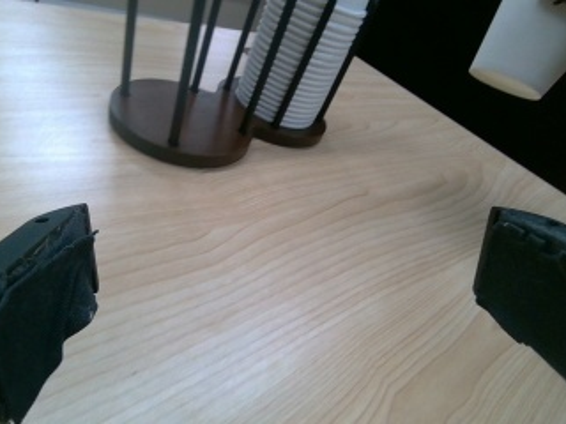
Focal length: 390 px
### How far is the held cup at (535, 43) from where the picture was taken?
27.3 centimeters

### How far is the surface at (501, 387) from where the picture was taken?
21.5 centimeters

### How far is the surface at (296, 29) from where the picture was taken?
28.2 centimeters

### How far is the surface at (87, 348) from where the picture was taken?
14.2 centimeters

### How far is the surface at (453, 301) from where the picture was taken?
25.6 centimeters

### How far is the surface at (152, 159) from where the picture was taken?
24.6 centimeters

